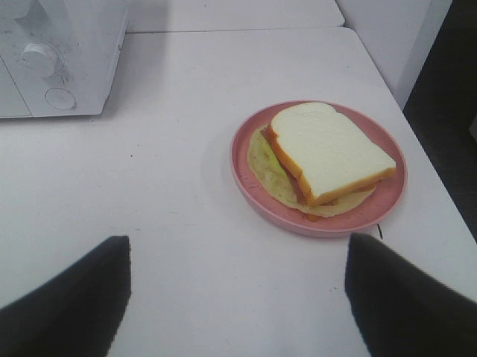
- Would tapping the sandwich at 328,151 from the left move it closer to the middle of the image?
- no
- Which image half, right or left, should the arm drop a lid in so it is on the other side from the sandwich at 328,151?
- left
